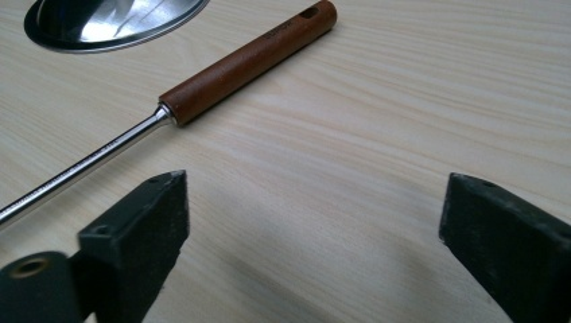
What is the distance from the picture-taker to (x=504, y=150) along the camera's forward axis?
0.13 meters

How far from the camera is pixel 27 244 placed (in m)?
0.12

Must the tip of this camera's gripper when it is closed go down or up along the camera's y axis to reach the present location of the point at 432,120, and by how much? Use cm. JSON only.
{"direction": "up", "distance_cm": 2.7}

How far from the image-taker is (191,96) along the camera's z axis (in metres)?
0.15

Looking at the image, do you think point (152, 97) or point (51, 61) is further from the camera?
point (51, 61)

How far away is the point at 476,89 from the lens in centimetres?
15.7

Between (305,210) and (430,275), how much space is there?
0.170ft

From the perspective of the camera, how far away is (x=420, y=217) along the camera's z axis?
0.12 m

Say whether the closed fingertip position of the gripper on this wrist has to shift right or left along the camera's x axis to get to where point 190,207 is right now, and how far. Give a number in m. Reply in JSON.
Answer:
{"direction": "left", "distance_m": 0.049}

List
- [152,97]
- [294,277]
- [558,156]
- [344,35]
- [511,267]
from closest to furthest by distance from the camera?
1. [511,267]
2. [294,277]
3. [558,156]
4. [152,97]
5. [344,35]

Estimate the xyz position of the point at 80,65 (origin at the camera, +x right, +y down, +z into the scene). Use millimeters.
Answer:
(-135, -64, 192)

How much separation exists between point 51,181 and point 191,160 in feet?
0.20

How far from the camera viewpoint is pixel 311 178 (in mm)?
132

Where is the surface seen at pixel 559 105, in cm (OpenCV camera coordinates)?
(13.8, -2.8, 14.7)

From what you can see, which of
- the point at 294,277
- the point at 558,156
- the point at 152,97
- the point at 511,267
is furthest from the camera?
the point at 152,97

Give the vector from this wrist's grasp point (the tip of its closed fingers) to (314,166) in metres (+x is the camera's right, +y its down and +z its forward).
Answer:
(0.005, -0.004, 0.023)

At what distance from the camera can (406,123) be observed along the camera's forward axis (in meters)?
0.15

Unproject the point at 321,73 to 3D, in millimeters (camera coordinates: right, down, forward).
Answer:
(21, -52, 173)

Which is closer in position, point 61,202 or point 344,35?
point 61,202

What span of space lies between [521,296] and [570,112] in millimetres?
131

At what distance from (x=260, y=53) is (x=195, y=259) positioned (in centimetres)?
11.4

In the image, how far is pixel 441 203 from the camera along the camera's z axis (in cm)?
12.1

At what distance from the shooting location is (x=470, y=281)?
104 millimetres

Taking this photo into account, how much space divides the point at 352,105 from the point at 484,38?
0.343ft

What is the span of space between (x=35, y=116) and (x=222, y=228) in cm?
13.6

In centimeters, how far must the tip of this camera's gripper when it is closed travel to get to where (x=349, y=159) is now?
3.3

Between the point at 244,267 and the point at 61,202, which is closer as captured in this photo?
the point at 244,267
